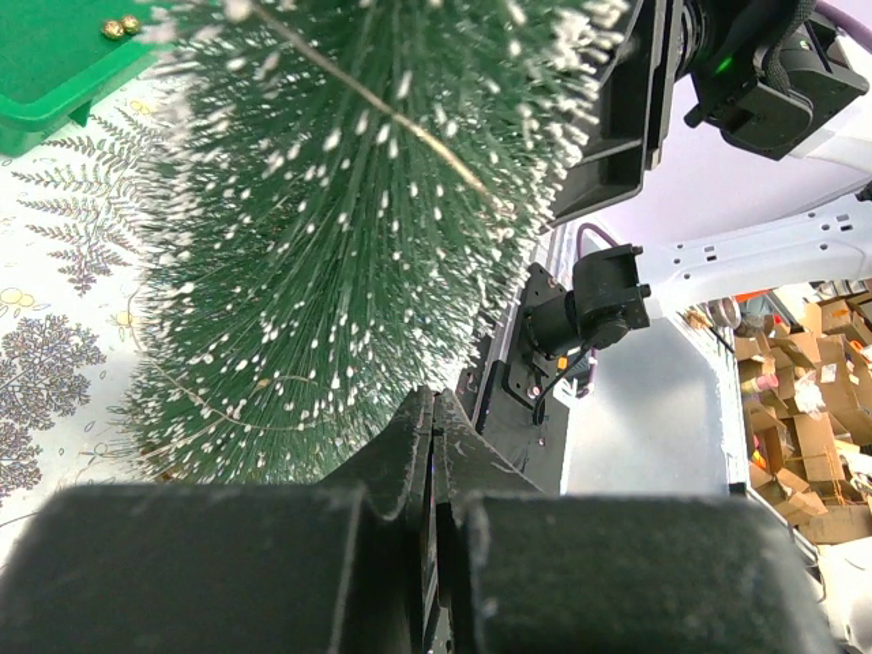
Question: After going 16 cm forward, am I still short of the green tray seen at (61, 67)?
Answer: yes

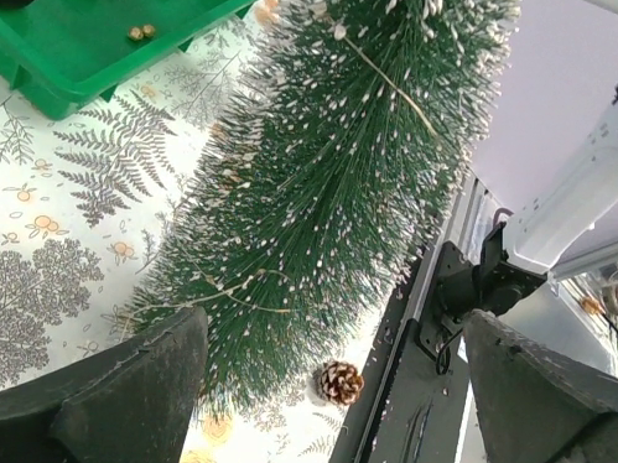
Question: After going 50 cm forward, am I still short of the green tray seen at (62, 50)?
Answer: no

